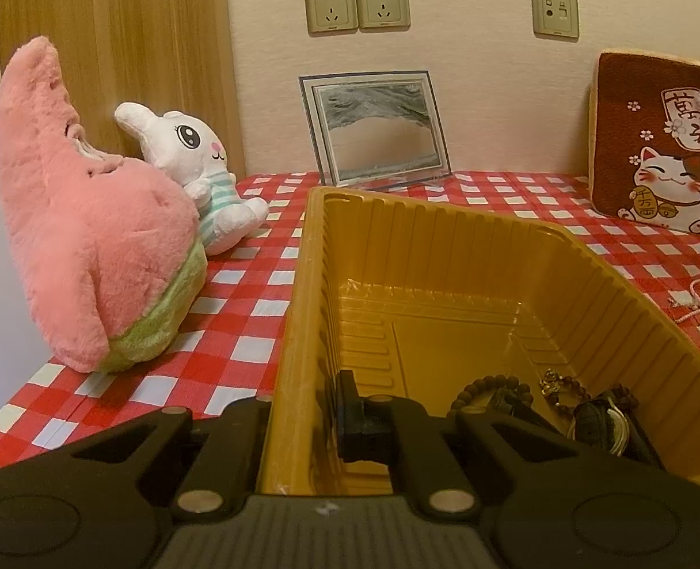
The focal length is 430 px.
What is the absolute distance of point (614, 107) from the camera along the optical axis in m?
0.431

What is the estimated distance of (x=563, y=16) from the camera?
1.784 feet

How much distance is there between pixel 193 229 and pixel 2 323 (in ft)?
0.793

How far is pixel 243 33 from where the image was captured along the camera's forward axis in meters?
0.623

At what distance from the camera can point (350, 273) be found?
0.312 meters

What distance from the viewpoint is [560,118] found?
25.00 inches

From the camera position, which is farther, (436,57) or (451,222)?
(436,57)

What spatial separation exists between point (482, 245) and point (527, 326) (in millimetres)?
70

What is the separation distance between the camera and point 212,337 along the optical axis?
305 mm

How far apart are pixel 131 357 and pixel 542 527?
0.261 m

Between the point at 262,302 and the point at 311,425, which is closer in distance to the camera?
the point at 311,425

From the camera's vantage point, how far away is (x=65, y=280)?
18.7 cm

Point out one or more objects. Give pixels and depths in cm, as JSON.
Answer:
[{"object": "desk", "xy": [246, 312], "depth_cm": 33.7}, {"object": "yellow tray", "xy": [626, 306], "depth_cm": 21.8}]

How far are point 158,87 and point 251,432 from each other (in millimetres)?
477

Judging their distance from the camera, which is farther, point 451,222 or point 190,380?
point 451,222

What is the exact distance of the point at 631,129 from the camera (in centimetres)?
43.0

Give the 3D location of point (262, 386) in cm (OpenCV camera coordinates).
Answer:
(-5.4, 6.4, 25.8)

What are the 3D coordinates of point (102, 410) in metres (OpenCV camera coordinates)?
(-0.156, 0.082, 0.233)
